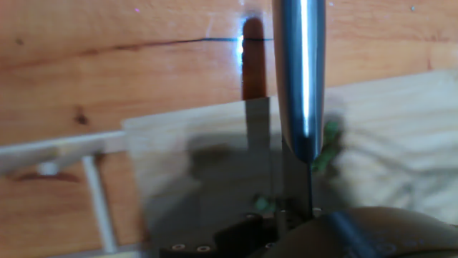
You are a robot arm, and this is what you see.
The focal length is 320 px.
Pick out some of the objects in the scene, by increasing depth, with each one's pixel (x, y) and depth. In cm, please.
green herb: [330, 150]; 30.3 cm
wooden cutting board: [195, 168]; 30.3 cm
white wooden frame: [51, 156]; 30.4 cm

